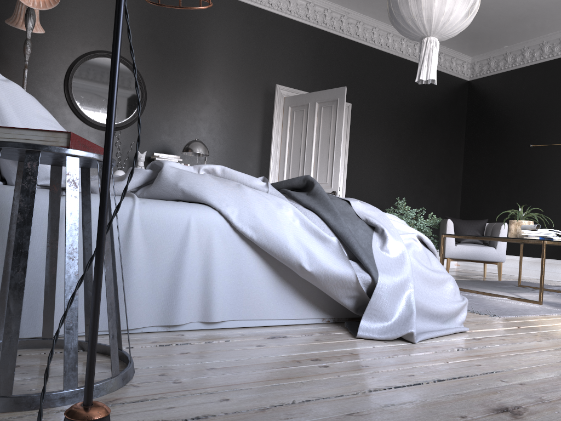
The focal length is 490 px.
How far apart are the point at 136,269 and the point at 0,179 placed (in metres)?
0.71

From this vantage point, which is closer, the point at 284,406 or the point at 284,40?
the point at 284,406

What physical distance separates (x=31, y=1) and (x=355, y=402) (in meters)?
3.80

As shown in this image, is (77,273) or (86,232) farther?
(86,232)

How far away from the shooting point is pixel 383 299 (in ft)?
7.68

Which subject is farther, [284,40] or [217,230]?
[284,40]

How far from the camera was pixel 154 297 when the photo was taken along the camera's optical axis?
6.91ft

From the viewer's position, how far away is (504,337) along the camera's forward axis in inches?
102

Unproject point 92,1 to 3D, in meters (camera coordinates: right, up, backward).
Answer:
(-2.16, 2.50, -5.57)

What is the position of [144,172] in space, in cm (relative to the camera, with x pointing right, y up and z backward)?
(-70, 25, -249)

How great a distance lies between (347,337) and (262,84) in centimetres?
513

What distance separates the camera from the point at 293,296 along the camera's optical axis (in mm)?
2491

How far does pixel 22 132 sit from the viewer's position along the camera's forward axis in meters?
1.33

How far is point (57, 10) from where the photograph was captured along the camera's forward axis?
5.38 meters

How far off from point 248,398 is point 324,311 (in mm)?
1249

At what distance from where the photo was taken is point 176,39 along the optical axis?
6111 mm

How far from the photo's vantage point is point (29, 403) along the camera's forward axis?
47.3 inches

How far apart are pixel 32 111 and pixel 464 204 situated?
830cm

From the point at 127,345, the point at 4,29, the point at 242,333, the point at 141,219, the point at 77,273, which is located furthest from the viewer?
the point at 4,29

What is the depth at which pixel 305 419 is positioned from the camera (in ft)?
4.17

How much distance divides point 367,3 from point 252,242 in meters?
6.01

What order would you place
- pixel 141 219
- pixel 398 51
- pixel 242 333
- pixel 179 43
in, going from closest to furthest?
1. pixel 141 219
2. pixel 242 333
3. pixel 179 43
4. pixel 398 51

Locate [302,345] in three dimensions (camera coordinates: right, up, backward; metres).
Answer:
(0.09, -0.54, -2.09)
